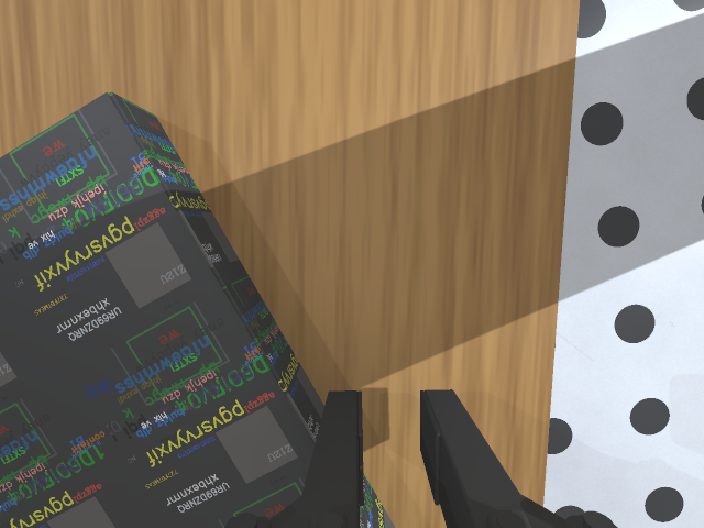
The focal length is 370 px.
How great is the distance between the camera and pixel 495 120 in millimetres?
130

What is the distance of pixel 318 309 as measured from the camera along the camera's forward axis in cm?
13.8

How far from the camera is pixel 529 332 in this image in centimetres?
13.8

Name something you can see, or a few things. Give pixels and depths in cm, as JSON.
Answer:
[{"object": "book", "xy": [138, 343], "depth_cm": 11.6}]

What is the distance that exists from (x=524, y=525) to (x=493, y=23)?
0.143 meters

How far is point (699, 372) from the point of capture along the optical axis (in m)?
0.138

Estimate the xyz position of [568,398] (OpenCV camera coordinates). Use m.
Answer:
(0.082, 0.051, 0.140)

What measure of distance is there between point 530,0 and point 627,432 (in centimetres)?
16.1

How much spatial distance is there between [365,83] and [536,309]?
0.336ft

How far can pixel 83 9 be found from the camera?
0.129 metres

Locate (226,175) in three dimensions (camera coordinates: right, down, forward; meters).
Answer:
(-0.046, -0.032, 0.134)

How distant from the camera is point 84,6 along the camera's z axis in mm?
129

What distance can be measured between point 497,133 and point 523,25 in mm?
37

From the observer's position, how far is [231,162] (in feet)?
0.439

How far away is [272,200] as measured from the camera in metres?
0.135
